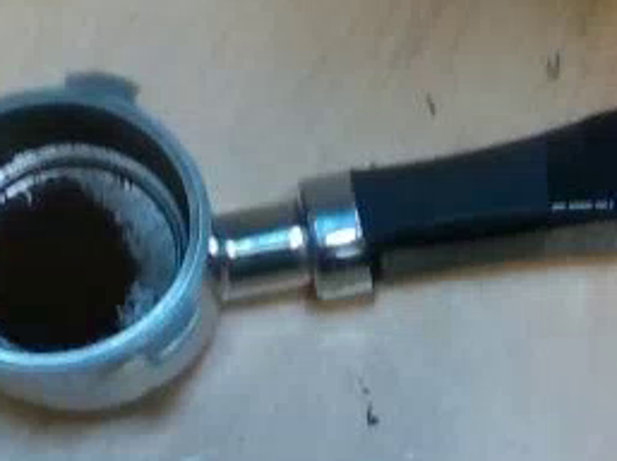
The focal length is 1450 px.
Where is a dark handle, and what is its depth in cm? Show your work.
Location: (594, 186)
Edges: (509, 142), (535, 254)
Span in the image = sqrt((535 - 509)**2 + (254 - 142)**2) = 115 px
Actual span ~ 2.5 cm
Distance from the camera = focal length * actual span / span in the image = 1450 * 2.5 / 115 = 31.5 cm
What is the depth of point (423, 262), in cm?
31.4
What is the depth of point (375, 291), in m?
0.32
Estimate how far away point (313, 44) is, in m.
0.34
